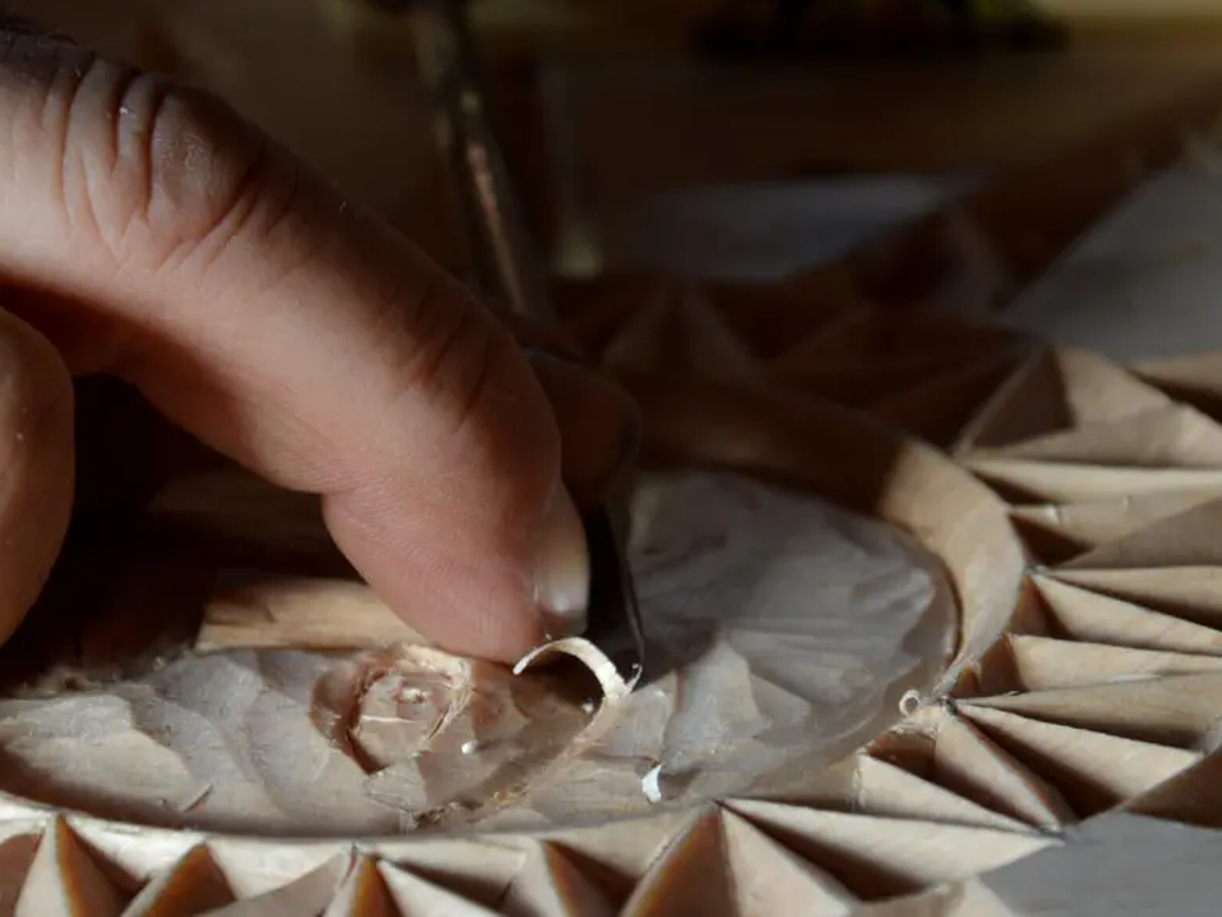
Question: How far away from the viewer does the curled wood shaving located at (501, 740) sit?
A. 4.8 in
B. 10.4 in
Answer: B. 10.4 in

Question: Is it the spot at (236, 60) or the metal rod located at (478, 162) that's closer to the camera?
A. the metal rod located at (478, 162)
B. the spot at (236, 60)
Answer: A. the metal rod located at (478, 162)

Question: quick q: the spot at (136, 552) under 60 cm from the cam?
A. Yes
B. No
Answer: A. Yes

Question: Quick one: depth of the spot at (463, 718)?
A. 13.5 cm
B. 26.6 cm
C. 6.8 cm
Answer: B. 26.6 cm

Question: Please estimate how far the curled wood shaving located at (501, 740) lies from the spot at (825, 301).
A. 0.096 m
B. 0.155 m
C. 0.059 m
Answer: A. 0.096 m

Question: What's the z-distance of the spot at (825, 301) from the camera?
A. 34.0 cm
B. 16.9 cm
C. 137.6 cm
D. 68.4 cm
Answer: A. 34.0 cm

